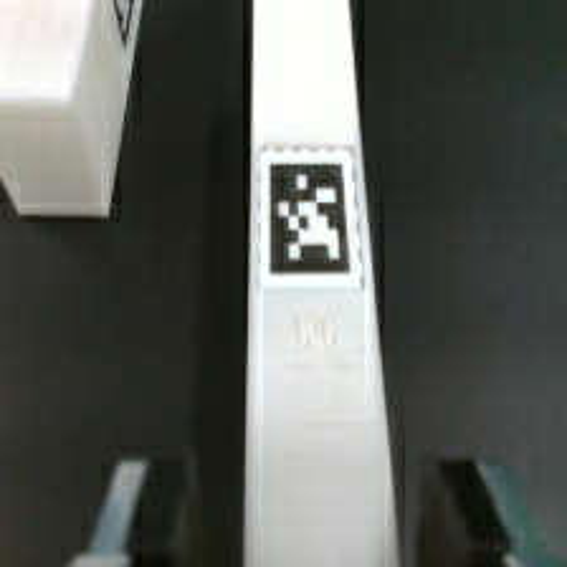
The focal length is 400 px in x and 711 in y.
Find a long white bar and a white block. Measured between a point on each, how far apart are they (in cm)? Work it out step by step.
Long white bar: pixel (310, 380), depth ≈ 8.8 cm
White block: pixel (64, 115), depth ≈ 11.3 cm
Offset in the image plane ≈ 7.8 cm
Depth offset = 11.3 - 8.8 = 2.5 cm
Total distance = √(offset in the image plane² + depth offset²) = √(7.8² + 2.5²) = 8.2 cm
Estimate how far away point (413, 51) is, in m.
0.166
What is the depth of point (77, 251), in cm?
13.2
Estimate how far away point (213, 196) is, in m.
0.140
